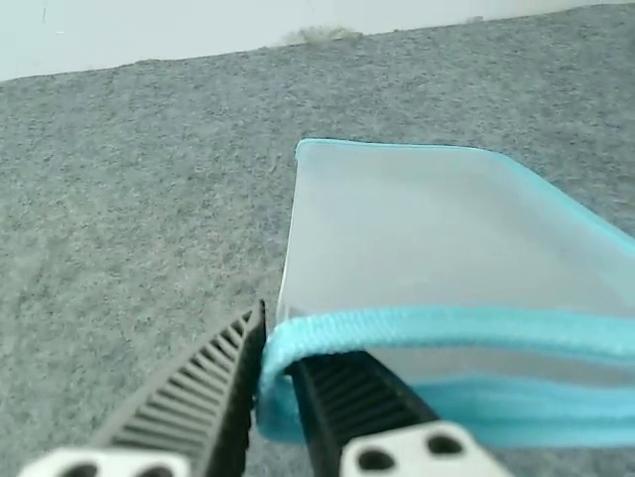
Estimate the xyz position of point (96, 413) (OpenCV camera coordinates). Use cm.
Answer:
(-9.1, 7.1, 18.7)

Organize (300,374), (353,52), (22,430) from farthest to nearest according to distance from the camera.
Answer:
(353,52)
(22,430)
(300,374)

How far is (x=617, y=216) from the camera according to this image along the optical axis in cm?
22.7

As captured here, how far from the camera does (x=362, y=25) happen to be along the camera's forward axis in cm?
36.9

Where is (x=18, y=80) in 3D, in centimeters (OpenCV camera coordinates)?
(-23.2, -12.6, 34.9)

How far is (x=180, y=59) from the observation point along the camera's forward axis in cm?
36.2

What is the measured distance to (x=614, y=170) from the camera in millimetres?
242

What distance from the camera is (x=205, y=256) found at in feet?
0.756

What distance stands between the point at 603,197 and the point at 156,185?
24.6cm

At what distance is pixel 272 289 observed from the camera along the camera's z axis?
0.215 metres

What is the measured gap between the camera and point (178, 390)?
89mm

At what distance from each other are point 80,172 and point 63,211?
0.031 m

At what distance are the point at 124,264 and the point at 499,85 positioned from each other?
0.258 m

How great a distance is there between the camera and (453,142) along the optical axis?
26.9cm

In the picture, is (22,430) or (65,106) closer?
(22,430)

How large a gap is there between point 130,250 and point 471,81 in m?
0.243

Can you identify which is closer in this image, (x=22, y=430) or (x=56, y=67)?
(x=22, y=430)

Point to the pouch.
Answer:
(426, 229)
